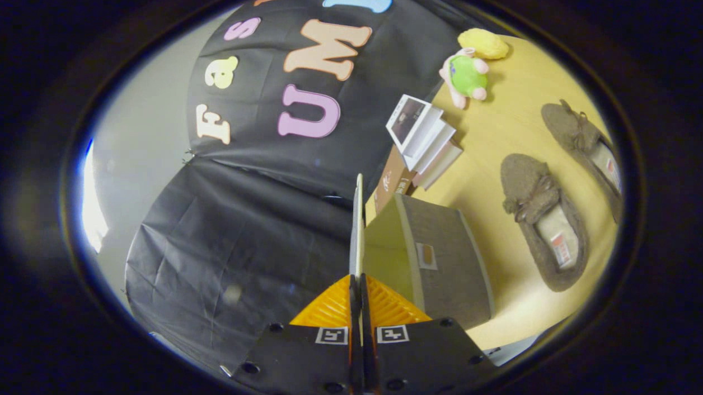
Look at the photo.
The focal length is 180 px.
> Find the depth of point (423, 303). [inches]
5.6 in
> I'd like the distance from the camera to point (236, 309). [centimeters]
51.0 cm
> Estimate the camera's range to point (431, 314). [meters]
0.132 m
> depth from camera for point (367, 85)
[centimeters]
65.6 cm
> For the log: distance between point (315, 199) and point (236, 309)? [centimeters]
78.8 cm
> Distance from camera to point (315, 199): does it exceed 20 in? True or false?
true
